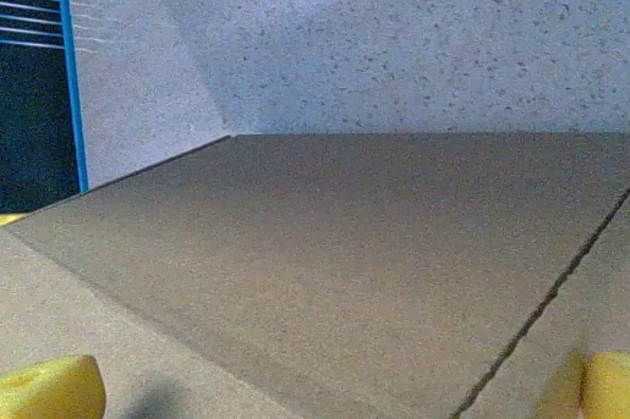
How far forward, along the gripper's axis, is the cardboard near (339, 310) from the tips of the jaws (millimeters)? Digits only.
18
